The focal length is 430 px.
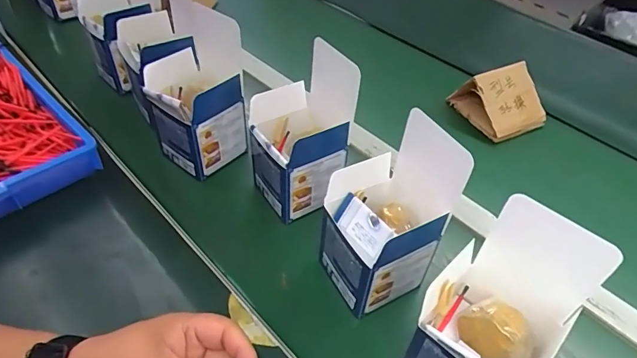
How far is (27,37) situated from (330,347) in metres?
0.815

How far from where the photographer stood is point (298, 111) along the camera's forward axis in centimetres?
49.5

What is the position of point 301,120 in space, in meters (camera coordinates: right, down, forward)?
(-0.019, -0.067, 0.493)

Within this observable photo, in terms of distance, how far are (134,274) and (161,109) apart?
0.600ft

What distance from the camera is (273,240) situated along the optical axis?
49.4 centimetres

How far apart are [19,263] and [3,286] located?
0.025 m

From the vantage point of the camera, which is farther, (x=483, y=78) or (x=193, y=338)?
(x=483, y=78)

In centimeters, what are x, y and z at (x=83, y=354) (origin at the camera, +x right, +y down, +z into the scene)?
(-17.3, 12.9, 32.5)

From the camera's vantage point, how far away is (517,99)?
2.078 ft

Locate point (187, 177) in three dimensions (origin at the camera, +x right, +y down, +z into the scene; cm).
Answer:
(-16.6, -0.2, 55.2)

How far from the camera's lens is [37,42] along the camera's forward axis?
0.817 meters

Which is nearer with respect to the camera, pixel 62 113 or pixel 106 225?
pixel 106 225

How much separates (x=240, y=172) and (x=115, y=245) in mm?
162

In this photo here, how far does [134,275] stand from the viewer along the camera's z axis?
46.5 centimetres

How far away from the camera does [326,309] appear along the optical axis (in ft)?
1.427

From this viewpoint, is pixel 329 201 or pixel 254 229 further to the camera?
pixel 254 229

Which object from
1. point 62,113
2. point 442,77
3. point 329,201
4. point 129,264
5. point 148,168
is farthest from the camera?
point 442,77

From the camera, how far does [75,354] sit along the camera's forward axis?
12.78 inches

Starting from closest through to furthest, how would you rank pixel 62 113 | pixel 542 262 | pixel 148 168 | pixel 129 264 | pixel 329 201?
pixel 542 262, pixel 329 201, pixel 129 264, pixel 62 113, pixel 148 168

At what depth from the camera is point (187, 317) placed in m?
0.349

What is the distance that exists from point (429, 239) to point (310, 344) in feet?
0.505

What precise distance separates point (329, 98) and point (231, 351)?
0.268 m

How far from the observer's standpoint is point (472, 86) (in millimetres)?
631
